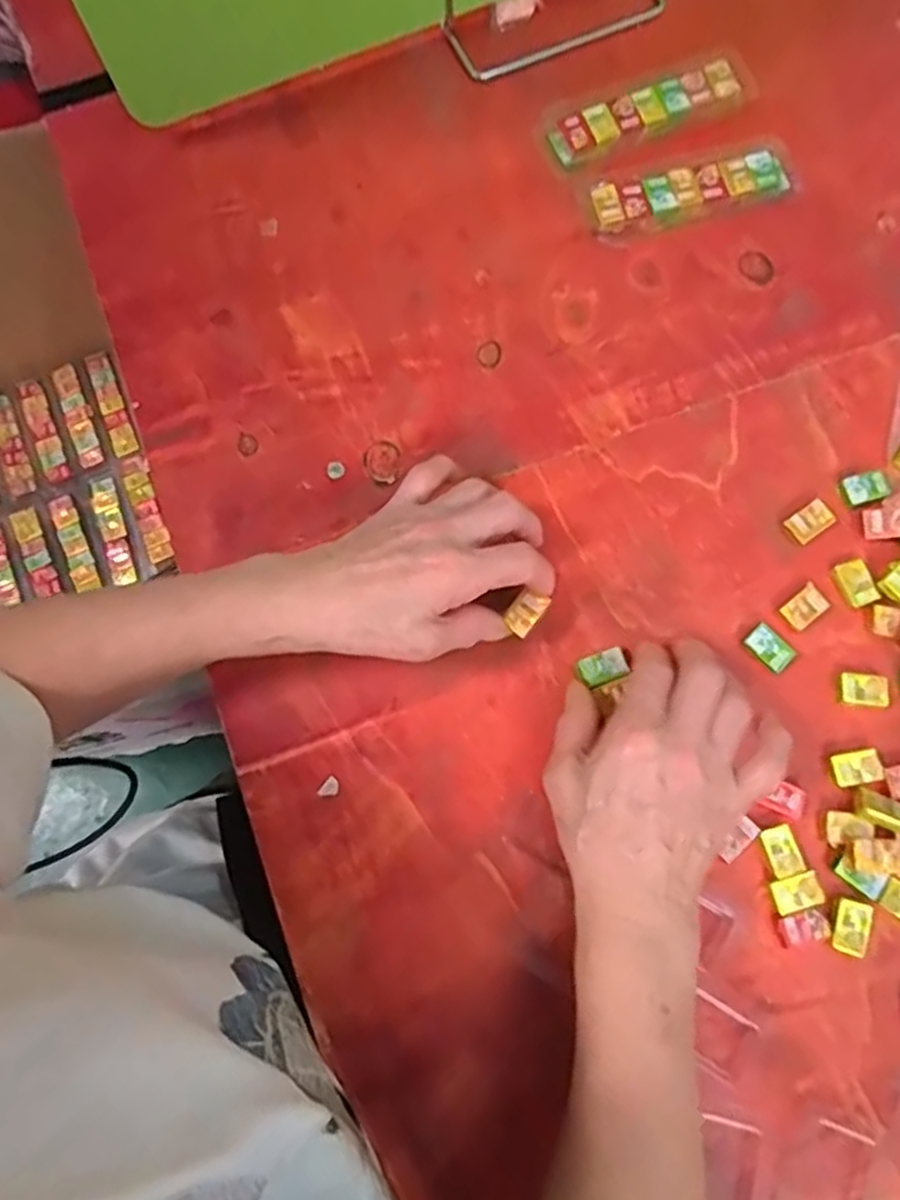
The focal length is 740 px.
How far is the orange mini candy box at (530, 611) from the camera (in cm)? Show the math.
Endpoints: (545, 596), (516, 636)
True size ≈ 2.7 cm
Size in the image = √((545 - 516)² + (636 - 596)²) = 49 px
Distance = focal length · true size / size in the image = 740 · 2.7 / 49 = 40.8 cm
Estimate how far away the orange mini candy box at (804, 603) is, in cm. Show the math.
Endpoints: (787, 623), (821, 592)
True size ≈ 2.6 cm
Size in the image = √((821 - 787)² + (623 - 592)²) = 46 px
Distance = focal length · true size / size in the image = 740 · 2.6 / 46 = 41.8 cm
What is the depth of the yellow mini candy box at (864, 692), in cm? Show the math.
Endpoints: (838, 687), (889, 692)
True size ≈ 2.8 cm
Size in the image = √((889 - 838)² + (692 - 687)²) = 51 px
Distance = focal length · true size / size in the image = 740 · 2.8 / 51 = 40.6 cm
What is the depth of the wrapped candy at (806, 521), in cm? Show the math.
Endpoints: (790, 536), (829, 507)
True size ≈ 2.8 cm
Size in the image = √((829 - 790)² + (536 - 507)²) = 49 px
Distance = focal length · true size / size in the image = 740 · 2.8 / 49 = 42.3 cm
